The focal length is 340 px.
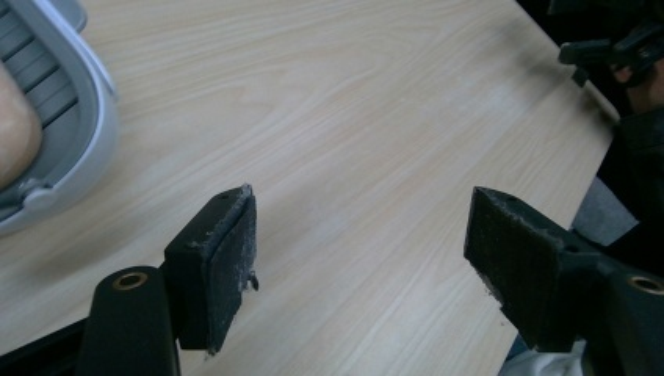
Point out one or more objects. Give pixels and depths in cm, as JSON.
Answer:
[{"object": "grey ribbed plastic tray", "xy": [74, 118], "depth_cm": 13.5}]

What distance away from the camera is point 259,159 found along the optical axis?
215 millimetres

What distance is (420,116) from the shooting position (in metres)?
0.30

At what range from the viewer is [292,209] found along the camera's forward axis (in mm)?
211

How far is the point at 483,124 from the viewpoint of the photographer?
33.3 cm

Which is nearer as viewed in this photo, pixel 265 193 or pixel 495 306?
pixel 265 193

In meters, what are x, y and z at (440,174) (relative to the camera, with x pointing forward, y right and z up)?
(0.278, 0.091, 0.010)

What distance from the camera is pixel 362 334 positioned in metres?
0.20

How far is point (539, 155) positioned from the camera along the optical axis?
1.152ft

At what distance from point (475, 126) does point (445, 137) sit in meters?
0.05

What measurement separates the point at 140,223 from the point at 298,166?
0.10 m

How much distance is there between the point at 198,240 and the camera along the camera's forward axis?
0.226 ft

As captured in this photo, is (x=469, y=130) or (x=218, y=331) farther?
(x=469, y=130)

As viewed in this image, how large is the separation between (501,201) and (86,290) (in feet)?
0.57

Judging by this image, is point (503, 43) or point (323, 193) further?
point (503, 43)

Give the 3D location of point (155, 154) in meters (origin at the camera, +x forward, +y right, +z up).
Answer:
(0.190, -0.098, 0.019)

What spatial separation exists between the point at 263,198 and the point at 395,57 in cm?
20.0

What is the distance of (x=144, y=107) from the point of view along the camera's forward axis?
7.81 inches
